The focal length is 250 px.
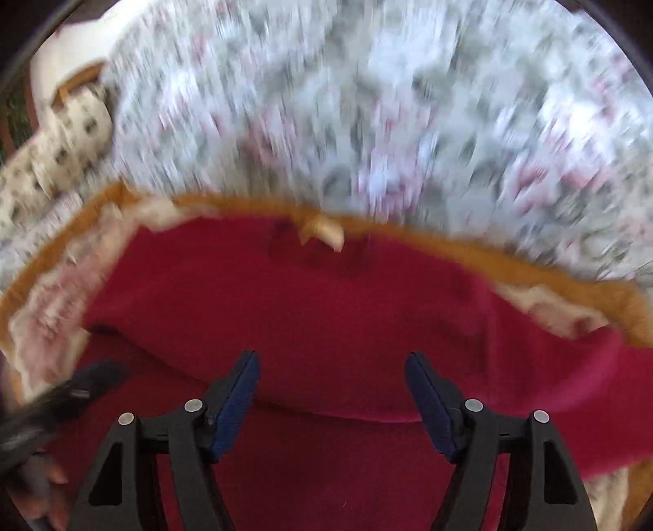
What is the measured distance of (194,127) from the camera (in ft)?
0.969

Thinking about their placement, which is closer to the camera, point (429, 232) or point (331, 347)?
point (331, 347)

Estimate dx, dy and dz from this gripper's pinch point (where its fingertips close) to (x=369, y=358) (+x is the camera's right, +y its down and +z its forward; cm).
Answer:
(2.7, 1.1, 3.7)

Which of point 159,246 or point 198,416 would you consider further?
point 159,246

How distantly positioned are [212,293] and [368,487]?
0.648ft

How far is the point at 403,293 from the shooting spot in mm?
205

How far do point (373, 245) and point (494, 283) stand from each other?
0.449 feet

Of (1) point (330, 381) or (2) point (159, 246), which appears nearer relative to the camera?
(1) point (330, 381)

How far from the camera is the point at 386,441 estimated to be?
12.7 cm

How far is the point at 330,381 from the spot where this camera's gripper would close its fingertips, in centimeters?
3.6

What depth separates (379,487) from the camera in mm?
107

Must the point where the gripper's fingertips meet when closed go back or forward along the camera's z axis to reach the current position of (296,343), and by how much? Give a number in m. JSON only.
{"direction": "forward", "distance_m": 0.048}

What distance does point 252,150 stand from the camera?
281 mm

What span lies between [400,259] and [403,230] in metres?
0.057

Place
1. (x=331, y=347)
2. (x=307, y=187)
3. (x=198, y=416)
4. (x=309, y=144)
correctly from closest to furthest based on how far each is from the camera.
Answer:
(x=198, y=416) < (x=331, y=347) < (x=309, y=144) < (x=307, y=187)

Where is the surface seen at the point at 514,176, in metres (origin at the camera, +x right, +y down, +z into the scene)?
(0.195, -0.118, 0.191)

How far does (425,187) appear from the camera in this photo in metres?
0.236

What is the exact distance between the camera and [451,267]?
0.227 metres

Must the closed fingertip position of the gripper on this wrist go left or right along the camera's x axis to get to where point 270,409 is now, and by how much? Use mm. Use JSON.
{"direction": "left", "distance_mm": 38}

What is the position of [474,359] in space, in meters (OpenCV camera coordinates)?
(0.103, 0.049, 0.151)

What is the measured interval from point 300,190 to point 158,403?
0.269 meters

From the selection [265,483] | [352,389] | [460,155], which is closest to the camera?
[265,483]

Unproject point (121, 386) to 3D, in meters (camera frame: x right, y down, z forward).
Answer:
(-0.174, 0.081, 0.146)

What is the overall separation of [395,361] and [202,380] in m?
0.137

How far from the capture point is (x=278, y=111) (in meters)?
0.249

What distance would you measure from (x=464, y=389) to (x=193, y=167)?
0.440 meters

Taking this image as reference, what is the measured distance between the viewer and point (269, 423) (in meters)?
0.138
